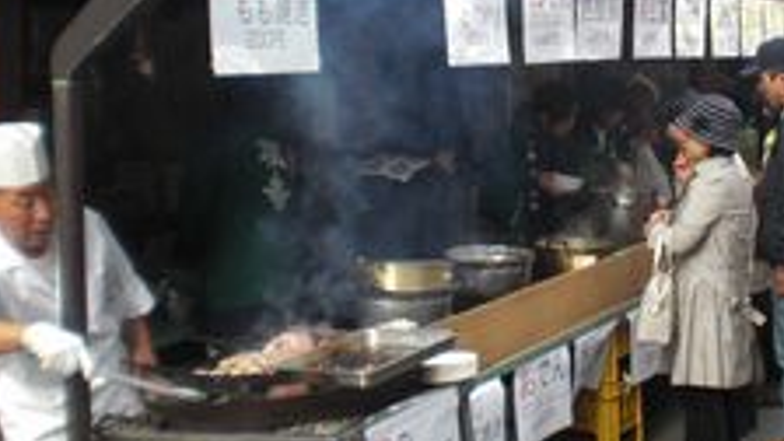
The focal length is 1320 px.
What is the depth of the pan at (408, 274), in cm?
480.0
